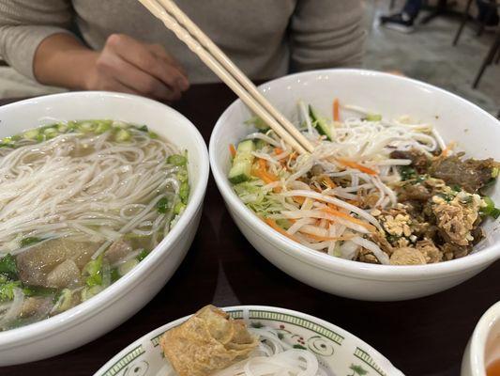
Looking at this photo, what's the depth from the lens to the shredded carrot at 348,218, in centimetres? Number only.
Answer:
33.9
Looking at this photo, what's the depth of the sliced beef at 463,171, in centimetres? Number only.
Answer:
36.9
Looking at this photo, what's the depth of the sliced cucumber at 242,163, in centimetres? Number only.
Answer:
36.9
